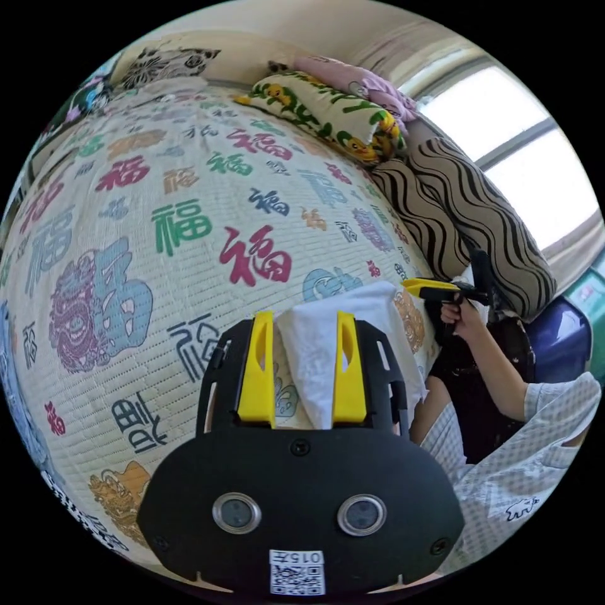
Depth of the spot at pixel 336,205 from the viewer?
35.7 cm
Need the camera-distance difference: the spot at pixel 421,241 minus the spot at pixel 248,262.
37.7 cm
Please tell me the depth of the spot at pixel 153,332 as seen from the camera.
13.2 cm
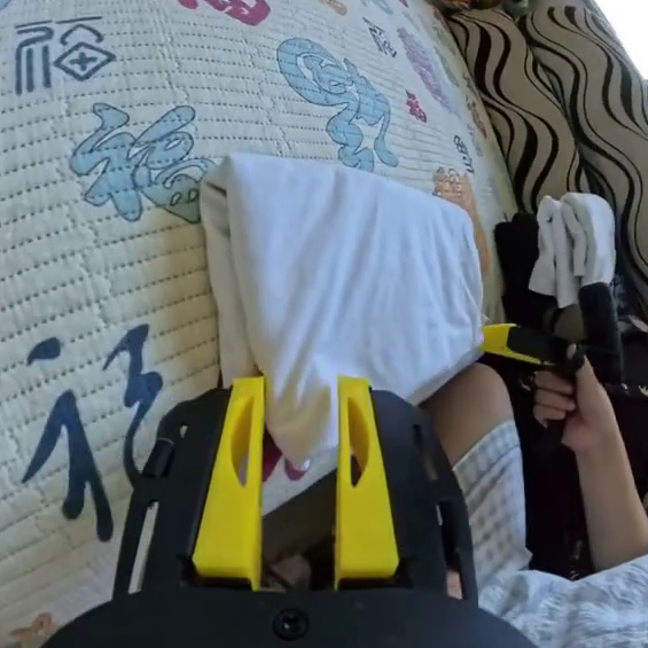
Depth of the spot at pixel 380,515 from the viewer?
6.6 cm
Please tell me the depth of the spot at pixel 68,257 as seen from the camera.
10.1 cm
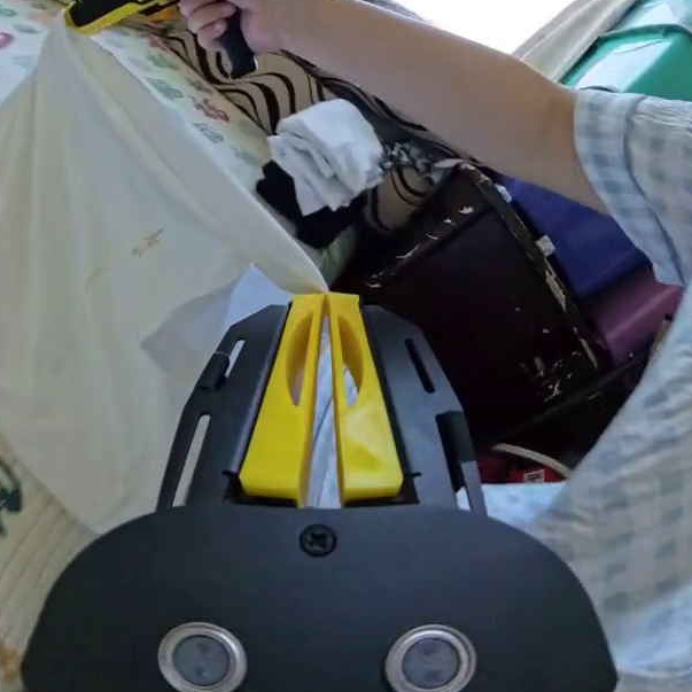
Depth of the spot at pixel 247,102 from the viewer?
58.9 cm
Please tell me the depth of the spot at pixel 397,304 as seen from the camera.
57.4 cm
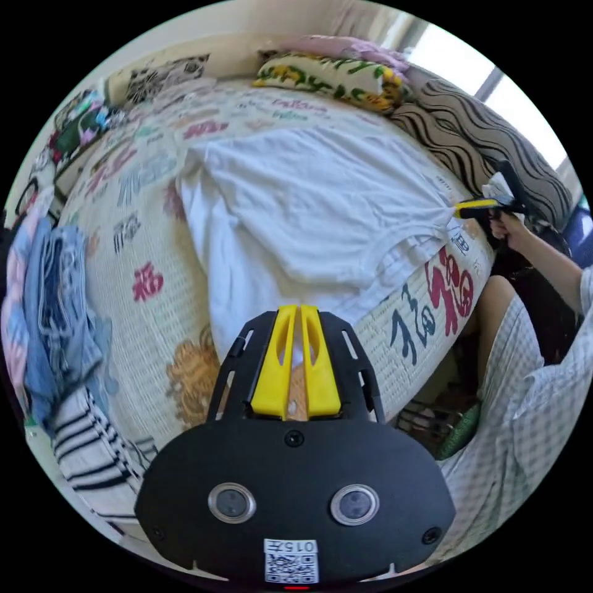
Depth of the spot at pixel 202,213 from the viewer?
14.8 cm
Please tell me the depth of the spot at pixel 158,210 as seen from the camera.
15.0 cm
